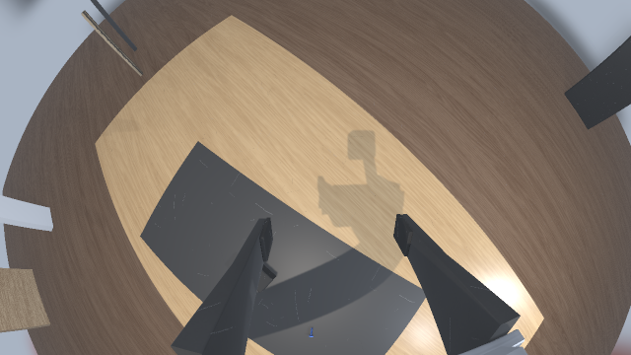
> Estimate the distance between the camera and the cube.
13.3 inches
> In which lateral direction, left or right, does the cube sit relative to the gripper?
left
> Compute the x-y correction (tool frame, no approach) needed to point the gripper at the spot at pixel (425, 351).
right: 7.9 inches / down: 13.6 inches
